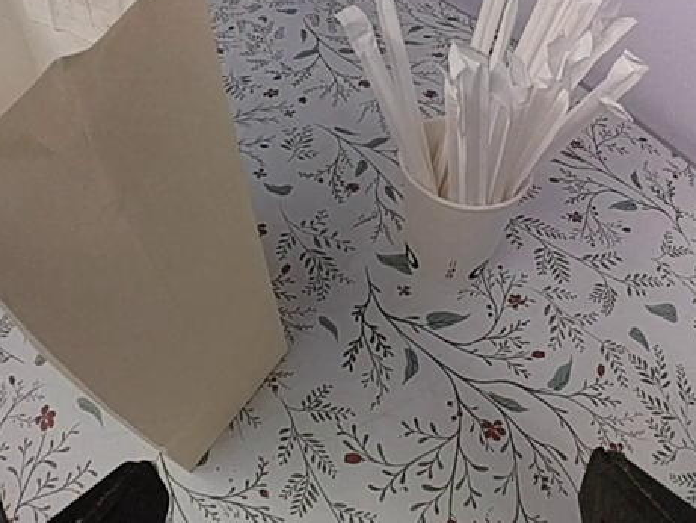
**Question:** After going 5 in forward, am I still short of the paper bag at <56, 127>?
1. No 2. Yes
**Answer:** 1

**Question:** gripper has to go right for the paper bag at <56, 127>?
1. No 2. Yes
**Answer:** 1

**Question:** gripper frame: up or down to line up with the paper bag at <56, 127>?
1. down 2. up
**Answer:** 2

